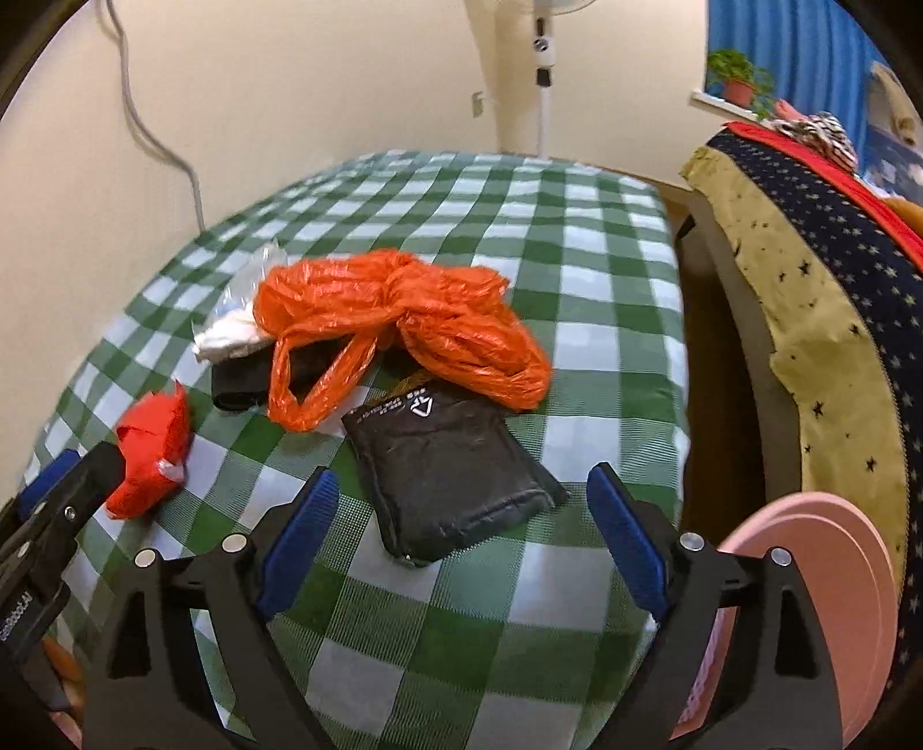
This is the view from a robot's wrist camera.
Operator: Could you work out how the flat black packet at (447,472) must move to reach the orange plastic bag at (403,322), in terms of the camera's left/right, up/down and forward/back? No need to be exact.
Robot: Left by 2 cm, then up by 6 cm, then forward by 1 cm.
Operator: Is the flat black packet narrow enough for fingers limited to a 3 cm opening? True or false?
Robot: False.
